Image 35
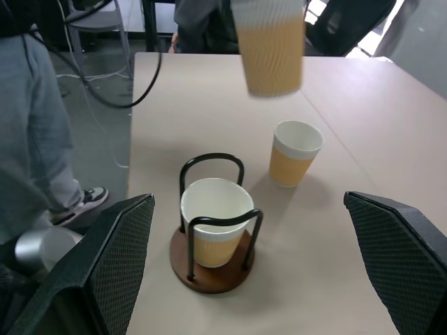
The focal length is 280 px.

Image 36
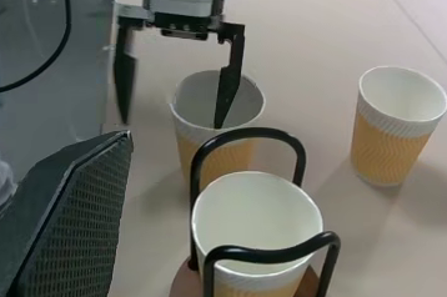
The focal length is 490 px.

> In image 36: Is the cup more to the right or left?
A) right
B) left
A) right
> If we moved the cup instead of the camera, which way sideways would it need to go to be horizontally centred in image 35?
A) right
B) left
B) left
